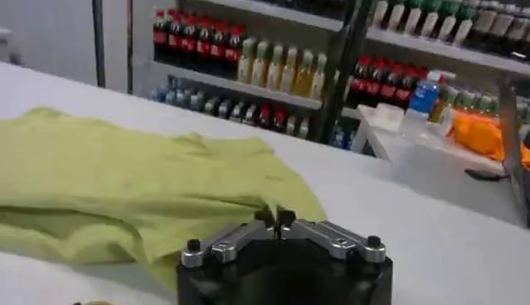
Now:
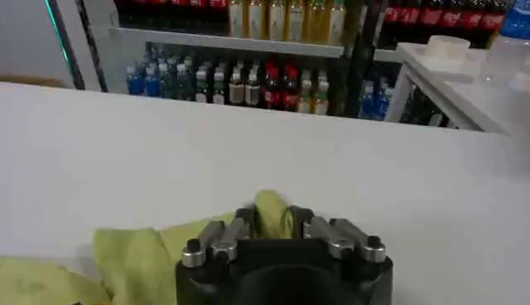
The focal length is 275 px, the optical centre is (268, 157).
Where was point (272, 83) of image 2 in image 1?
[264, 121]
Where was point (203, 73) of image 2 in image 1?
[210, 105]
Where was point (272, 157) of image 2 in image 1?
[243, 140]
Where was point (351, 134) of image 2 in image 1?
[289, 140]
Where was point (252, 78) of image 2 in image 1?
[248, 115]
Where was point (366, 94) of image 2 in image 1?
[337, 141]
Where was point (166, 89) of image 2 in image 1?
hidden
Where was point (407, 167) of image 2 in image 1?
[312, 157]
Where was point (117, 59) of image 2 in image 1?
[144, 84]
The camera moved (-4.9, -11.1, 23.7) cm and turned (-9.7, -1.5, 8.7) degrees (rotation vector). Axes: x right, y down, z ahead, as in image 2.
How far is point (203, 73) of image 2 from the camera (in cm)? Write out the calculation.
Same point in image 1: (210, 105)
Lens distortion: small
Without the rotation = (210, 105) rotated by (9.7, 1.5, -8.7) degrees = (204, 65)
Parallax in y = 65 − 73 = -8 px, too small to triangulate
Depth ≈ 107.3 cm
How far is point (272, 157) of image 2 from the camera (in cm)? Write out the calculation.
Same point in image 1: (243, 140)
Lens distortion: small
Without the rotation = (243, 140) rotated by (9.7, 1.5, -8.7) degrees = (244, 96)
Parallax in y = 96 − 157 = -61 px
Pixels from centre = 96 − 157 = -61 px
Depth = (focal length × move down − pixels from centre × move ahead) ÷ parallax = (275 × (-11.1) − (-61) × 23.7) ÷ (-61) = (-3052.5 − (-1445.7)) ÷ (-61) = -1606.8 ÷ (-61) = 26.3 cm
